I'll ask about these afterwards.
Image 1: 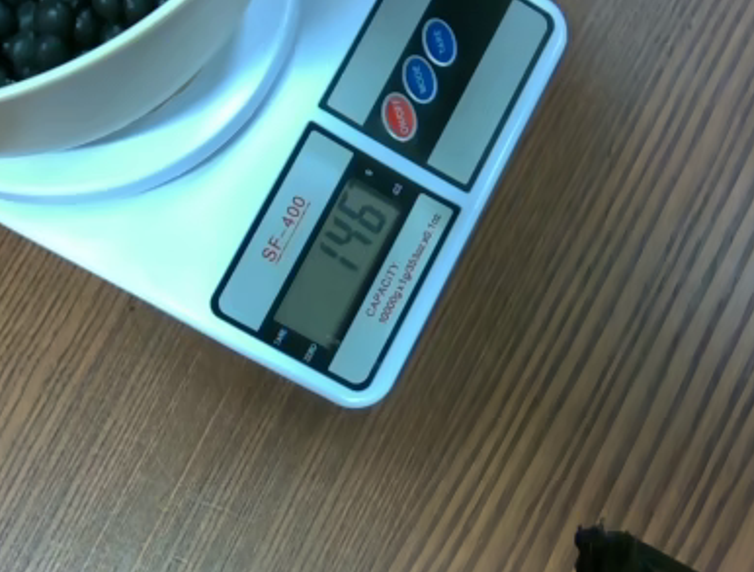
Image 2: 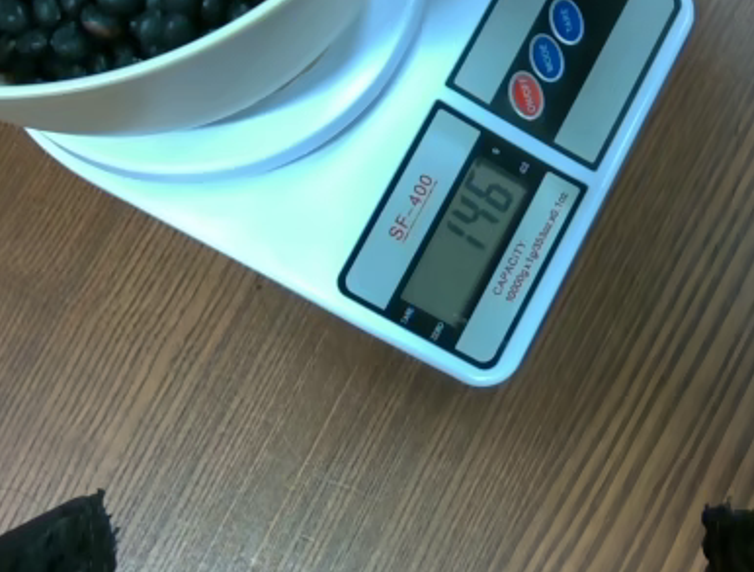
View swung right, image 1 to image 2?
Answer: no
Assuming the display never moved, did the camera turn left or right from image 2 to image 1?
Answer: right
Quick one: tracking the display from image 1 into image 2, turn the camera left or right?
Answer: right
